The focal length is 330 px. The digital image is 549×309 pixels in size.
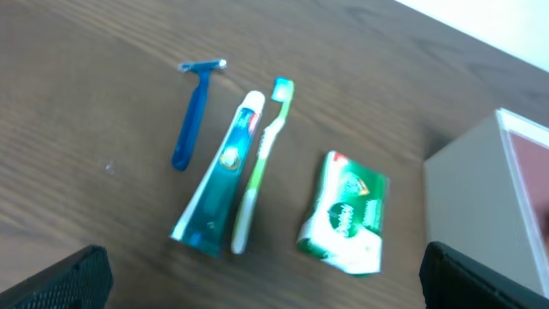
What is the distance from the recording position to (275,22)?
0.397 m

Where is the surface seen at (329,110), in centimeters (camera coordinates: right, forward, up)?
(5.7, 34.5, 4.6)

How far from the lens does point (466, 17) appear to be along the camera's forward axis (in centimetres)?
56.3

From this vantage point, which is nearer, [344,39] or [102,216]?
[102,216]

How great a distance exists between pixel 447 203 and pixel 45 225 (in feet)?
1.001

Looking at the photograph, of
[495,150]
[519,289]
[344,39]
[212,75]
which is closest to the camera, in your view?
[519,289]

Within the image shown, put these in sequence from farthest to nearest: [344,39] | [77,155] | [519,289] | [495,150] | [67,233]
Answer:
[344,39], [495,150], [77,155], [67,233], [519,289]

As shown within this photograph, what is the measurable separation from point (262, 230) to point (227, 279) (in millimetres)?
44

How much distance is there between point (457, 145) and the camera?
305 millimetres

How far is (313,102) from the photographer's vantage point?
34.4 centimetres

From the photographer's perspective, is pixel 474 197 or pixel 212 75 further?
pixel 212 75

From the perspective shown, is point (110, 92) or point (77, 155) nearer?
point (77, 155)

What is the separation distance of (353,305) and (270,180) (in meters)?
0.112

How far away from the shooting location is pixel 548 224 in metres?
0.362

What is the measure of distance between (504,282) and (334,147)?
250 mm

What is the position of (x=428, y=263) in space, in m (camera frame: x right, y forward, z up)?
(0.043, 0.095, -0.031)

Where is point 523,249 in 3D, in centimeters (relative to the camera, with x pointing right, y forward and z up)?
(15.2, 20.8, -5.8)

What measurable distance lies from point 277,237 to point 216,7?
27.4cm

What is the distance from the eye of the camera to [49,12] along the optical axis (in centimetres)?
28.8

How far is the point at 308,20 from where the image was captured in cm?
42.4

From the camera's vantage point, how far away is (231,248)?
0.234 m

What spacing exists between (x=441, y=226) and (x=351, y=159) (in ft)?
0.310

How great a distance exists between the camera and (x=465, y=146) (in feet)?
0.964
